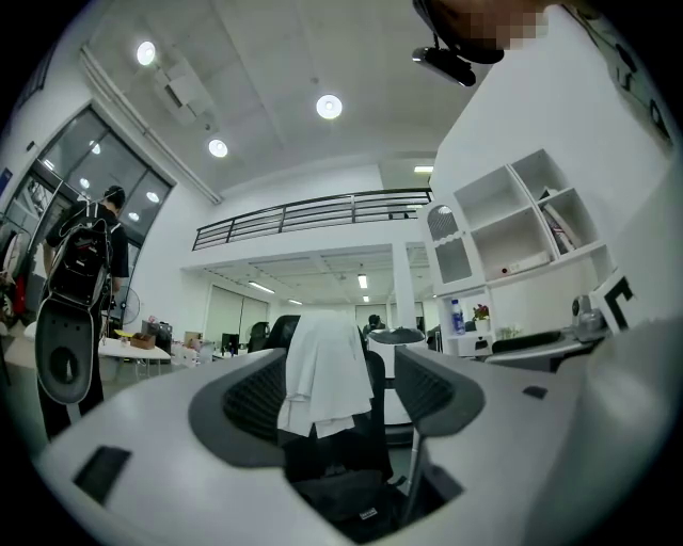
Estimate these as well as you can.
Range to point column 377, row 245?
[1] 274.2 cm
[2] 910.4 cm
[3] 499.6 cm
1
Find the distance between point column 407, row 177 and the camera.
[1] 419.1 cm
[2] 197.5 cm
1
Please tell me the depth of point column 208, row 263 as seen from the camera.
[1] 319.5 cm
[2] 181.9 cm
1
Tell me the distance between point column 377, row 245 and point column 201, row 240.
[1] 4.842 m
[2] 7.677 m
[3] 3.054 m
1
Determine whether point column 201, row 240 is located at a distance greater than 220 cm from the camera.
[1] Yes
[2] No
1
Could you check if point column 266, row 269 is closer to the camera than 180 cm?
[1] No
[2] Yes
1
